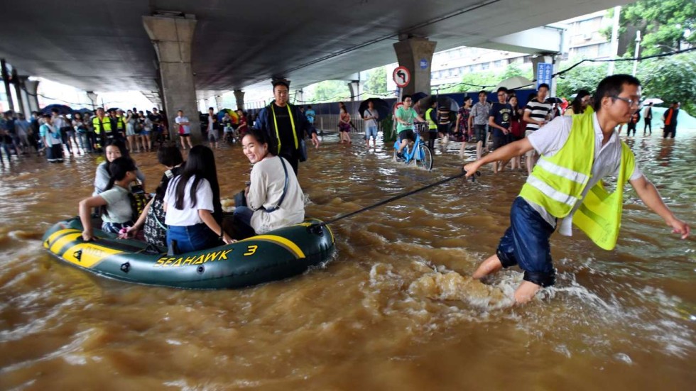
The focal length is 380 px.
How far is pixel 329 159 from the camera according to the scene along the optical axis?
431 inches

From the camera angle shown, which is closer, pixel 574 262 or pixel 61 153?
pixel 574 262

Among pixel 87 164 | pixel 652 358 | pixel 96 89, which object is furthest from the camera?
pixel 96 89

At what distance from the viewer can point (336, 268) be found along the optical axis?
11.9ft

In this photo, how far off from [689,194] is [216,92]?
165 ft

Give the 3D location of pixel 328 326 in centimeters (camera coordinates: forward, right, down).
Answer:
(266, -14, 92)

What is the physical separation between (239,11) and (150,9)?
2.62 metres

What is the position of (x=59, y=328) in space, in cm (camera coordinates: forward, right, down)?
(275, -210, 97)

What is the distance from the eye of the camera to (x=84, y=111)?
71.7 feet

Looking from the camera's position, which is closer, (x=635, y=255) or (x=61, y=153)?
(x=635, y=255)

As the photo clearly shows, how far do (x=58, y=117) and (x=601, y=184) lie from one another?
17101 millimetres

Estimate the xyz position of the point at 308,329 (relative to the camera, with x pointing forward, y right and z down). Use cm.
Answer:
(263, -27, 93)

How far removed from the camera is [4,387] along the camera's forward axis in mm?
2121

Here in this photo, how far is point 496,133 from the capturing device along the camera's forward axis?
7.58 meters

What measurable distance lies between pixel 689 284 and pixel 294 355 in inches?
127

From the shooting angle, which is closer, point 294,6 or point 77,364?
point 77,364

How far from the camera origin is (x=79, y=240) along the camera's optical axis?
3725 mm

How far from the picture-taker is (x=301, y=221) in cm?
368

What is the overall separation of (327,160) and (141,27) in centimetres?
925

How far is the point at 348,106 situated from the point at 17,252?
19921 mm

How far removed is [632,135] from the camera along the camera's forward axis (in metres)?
16.3

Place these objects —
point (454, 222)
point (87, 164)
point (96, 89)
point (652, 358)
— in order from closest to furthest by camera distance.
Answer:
point (652, 358) → point (454, 222) → point (87, 164) → point (96, 89)

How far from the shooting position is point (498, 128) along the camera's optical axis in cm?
740
